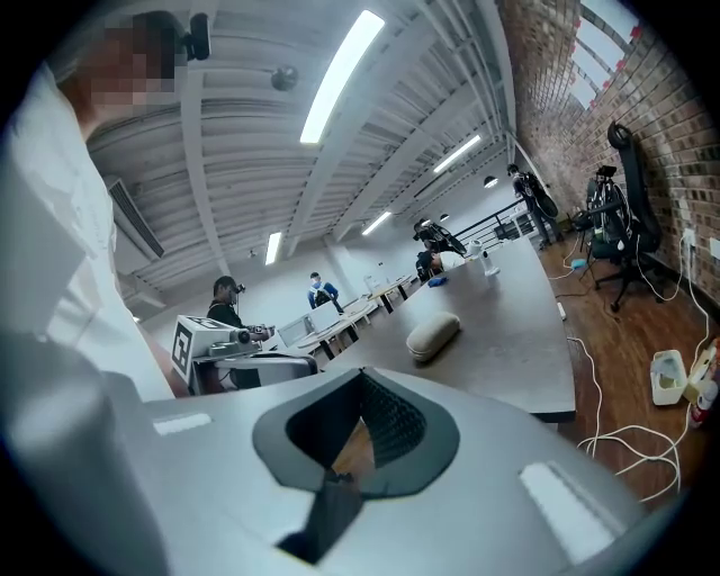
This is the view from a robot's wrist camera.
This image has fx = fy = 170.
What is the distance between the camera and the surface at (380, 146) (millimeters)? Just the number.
2592

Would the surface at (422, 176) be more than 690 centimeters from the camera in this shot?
no

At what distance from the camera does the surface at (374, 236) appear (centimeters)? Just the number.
579.4

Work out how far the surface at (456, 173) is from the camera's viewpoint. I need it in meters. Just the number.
4.466

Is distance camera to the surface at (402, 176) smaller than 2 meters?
no

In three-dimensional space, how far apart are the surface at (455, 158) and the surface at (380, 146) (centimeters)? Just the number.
161.2

